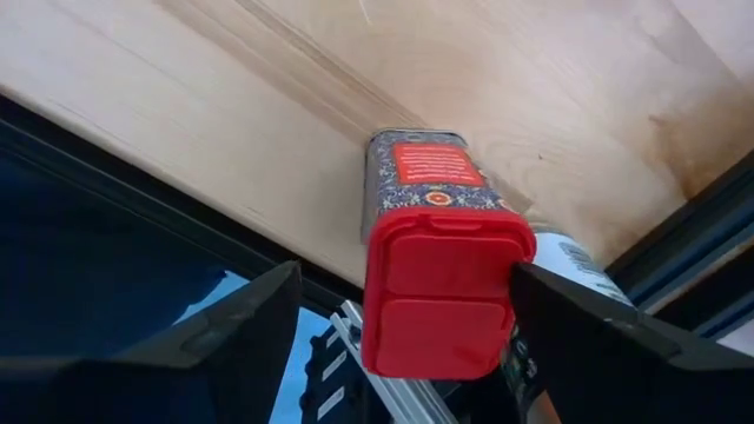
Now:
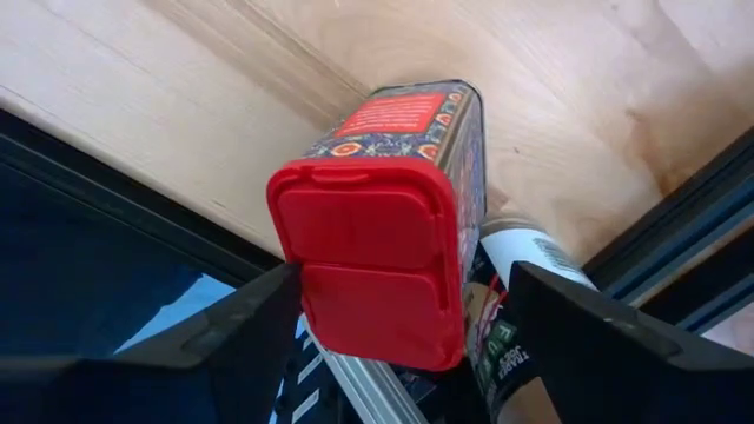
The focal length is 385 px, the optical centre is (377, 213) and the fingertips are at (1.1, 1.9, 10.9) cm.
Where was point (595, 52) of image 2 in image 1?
[616, 61]
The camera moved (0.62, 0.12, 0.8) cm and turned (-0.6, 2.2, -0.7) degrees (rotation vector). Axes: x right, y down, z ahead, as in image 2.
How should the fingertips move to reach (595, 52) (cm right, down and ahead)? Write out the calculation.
In image 1: (616, 61)
Lens distortion: small
With the camera's turn undone = (616, 61) rotated by (0.6, -2.2, 0.7) degrees = (599, 63)
Parallax in y = 63 − 52 = 11 px
Pixels from centre = 63 − 213 = -150 px
Depth = (focal length × move down − pixels from centre × move ahead) ÷ parallax = (385 × 0.12 − (-150) × 0.8) ÷ 11 = (46.2 − (-120)) ÷ 11 = 166.2 ÷ 11 = 15.1 cm
Right of the camera = (x − centre x) × depth ÷ focal length = (595 − 377) × 15.1 ÷ 385 = 8.6 cm
Down from the camera = (y − centre y) × depth ÷ focal length = (52 − 213) × 15.1 ÷ 385 = -6.3 cm
From the fingertips = (right, down, depth) − fingertips = (8.6, -6.3, 15.1) − (1.1, 1.9, 10.9) = (7.5, -8.2, 4.2) cm
Between the fingers? no
